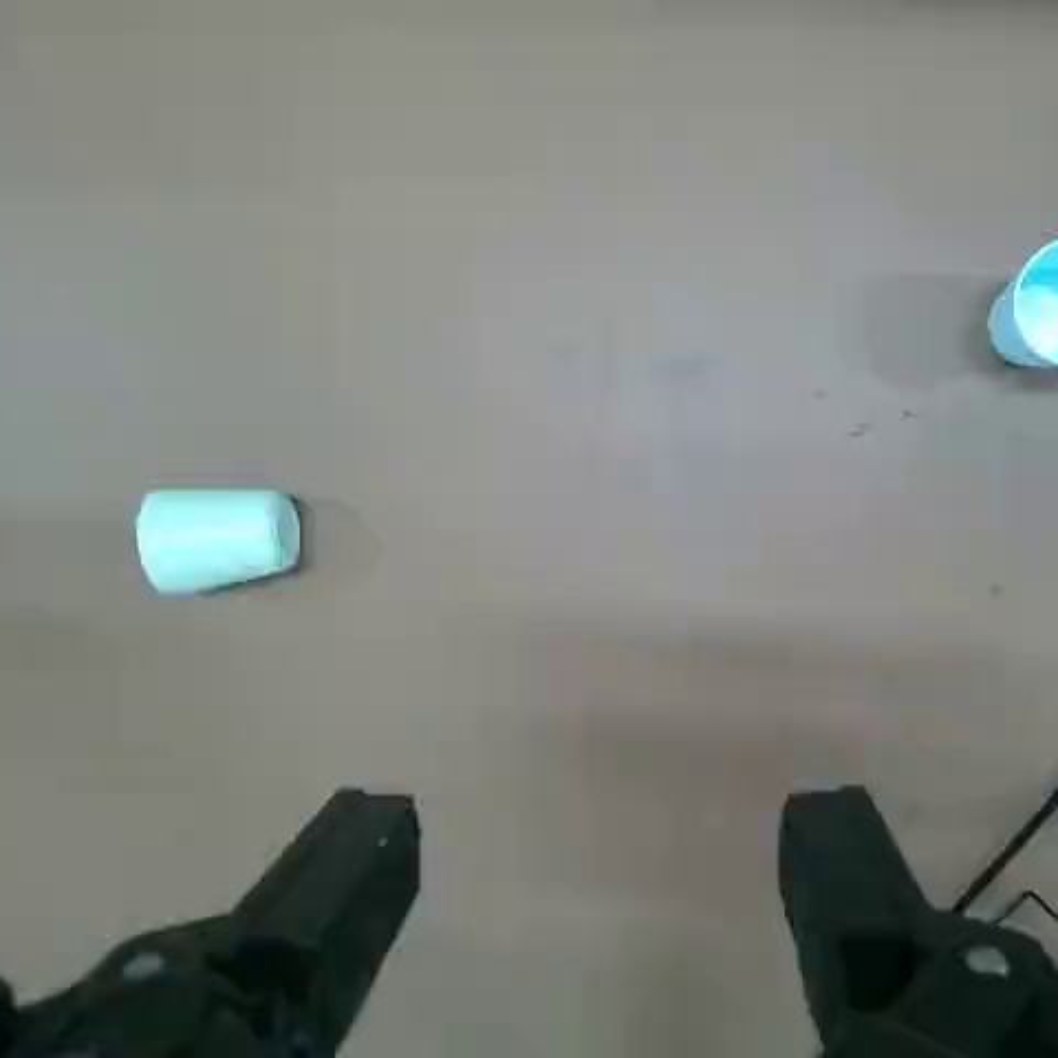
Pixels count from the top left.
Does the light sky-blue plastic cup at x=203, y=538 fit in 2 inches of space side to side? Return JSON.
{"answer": false}
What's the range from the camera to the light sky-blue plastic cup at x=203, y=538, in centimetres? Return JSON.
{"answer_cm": 56.5}
